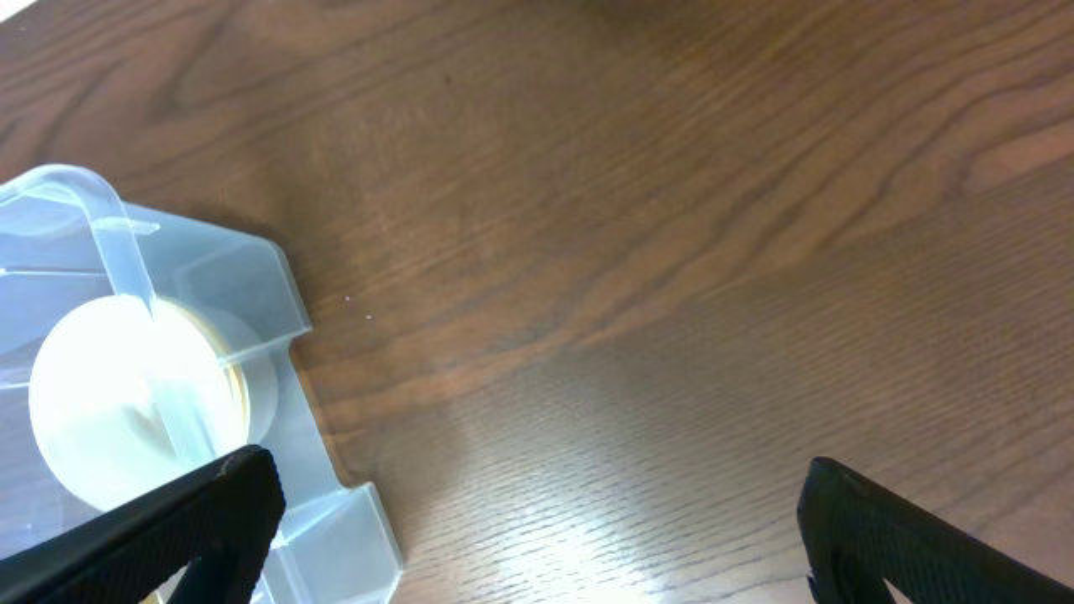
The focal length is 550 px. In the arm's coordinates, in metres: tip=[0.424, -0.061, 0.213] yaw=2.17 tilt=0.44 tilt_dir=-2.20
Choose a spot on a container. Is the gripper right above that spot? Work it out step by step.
Container: pixel (170, 260)
Where the gripper would land: (593, 353)
Error right in the picture: about -0.203 m
Error up in the picture: about 0.050 m
Picture right, in the arm's axes = (cos(yaw), sin(yaw)) = (cos(2.17), sin(2.17)) = (-0.564, 0.826)
Picture up, in the arm's axes = (-sin(yaw), cos(yaw)) = (-0.826, -0.564)
Move = error right * picture right + error up * picture up = -0.203 * (-0.564, 0.826) + 0.050 * (-0.826, -0.564) = (0.073, -0.196) m
New position = tip + move = (0.424, -0.061) + (0.073, -0.196) = (0.497, -0.257) m
Length of the move = sqrt(0.073^2 + (-0.196)^2) = 0.209 m
Lined up (within 0.02 m)? 0.209 >= 0.02, so no
